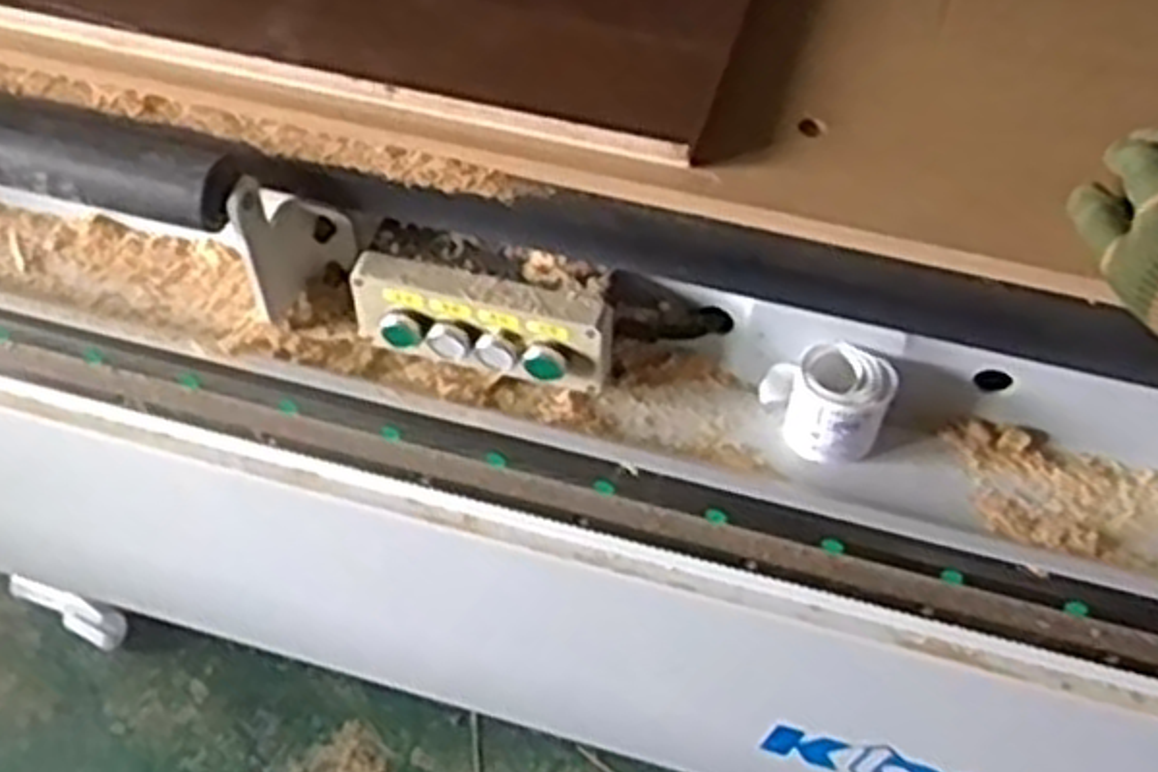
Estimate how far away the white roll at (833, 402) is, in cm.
83.1
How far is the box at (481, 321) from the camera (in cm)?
85.4
